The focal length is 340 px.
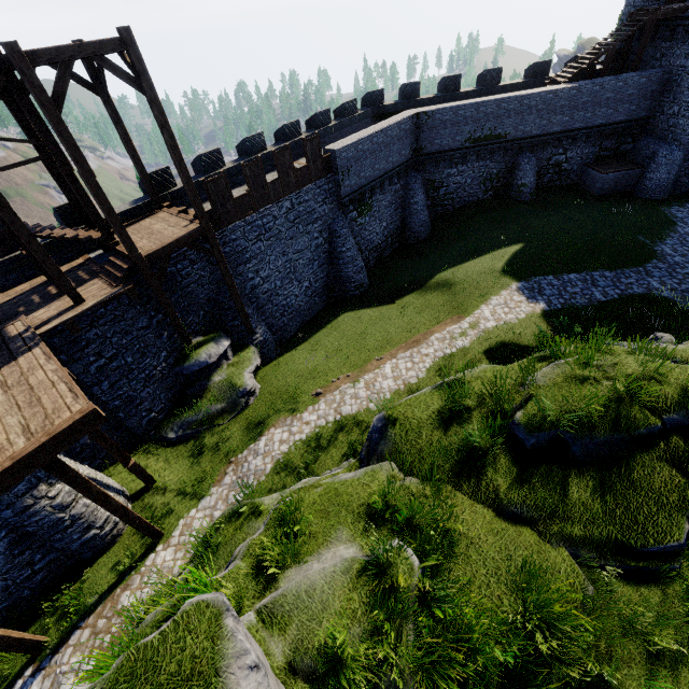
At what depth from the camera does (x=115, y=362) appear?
13.2m

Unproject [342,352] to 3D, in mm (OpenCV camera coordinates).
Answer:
(-86, 431, 18406)

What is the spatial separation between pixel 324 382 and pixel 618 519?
461 inches

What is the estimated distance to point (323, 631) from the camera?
4.82m

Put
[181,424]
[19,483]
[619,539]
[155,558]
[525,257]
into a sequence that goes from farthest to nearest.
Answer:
[525,257] > [181,424] > [155,558] > [19,483] > [619,539]

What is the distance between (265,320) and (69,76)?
12.5 meters

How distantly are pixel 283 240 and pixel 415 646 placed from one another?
17.8 meters

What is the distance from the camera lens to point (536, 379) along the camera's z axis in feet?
26.8

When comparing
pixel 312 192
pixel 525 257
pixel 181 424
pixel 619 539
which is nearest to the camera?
pixel 619 539

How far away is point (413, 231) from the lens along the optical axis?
88.3 feet

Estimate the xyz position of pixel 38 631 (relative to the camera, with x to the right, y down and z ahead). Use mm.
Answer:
(-9050, 8478, 10180)

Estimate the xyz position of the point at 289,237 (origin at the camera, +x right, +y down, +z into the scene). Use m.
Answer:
(-3.08, -5.95, 19.14)

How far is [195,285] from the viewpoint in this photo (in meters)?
16.0

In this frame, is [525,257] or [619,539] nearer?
[619,539]

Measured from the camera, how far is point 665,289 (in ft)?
54.6

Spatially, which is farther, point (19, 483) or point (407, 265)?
point (407, 265)

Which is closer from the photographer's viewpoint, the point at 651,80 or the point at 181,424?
the point at 181,424

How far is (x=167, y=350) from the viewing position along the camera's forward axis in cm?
1479

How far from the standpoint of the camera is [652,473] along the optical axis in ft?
20.9

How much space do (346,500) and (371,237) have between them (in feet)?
69.6

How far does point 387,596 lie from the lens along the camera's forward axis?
16.5 ft

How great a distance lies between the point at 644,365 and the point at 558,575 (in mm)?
4715

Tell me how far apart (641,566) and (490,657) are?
317 cm
